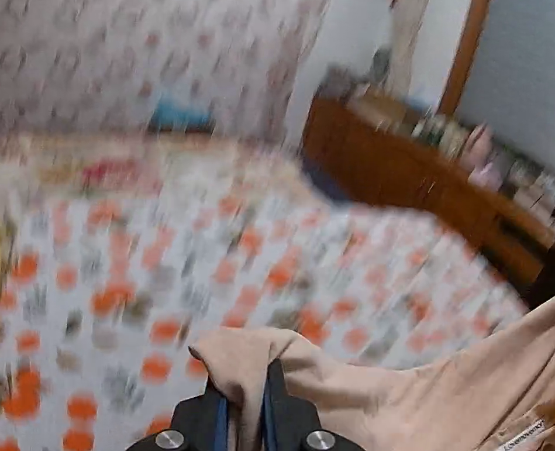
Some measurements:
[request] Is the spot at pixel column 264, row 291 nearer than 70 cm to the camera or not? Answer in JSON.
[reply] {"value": true}
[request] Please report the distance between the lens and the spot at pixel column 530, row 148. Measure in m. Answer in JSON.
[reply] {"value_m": 1.573}
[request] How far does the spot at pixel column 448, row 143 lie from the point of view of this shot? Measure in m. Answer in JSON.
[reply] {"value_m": 1.849}
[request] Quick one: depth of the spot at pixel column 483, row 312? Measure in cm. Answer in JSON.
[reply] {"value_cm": 43.9}
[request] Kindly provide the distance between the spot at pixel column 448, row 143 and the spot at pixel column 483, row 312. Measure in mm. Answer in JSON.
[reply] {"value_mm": 1671}
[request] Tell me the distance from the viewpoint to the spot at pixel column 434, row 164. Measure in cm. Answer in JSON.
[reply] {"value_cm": 161.5}
